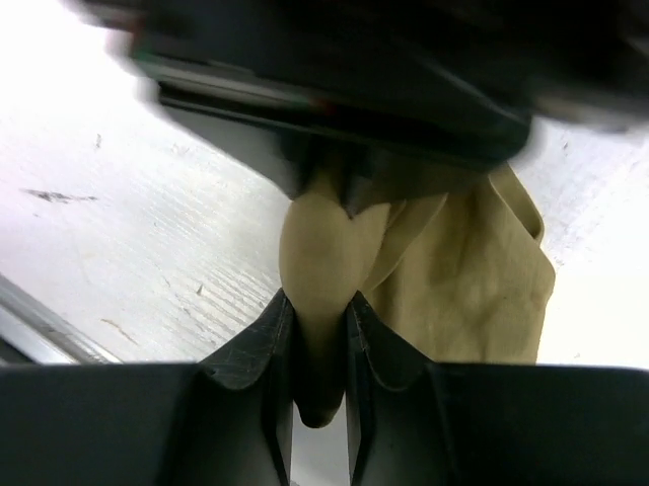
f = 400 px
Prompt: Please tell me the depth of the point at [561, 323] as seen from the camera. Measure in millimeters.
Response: 160

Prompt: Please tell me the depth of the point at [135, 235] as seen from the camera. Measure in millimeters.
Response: 161

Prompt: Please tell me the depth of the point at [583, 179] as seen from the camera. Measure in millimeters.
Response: 161

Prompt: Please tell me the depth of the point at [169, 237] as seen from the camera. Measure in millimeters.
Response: 161

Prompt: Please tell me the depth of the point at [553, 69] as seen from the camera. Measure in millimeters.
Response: 49

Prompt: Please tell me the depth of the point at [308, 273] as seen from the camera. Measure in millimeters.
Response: 119

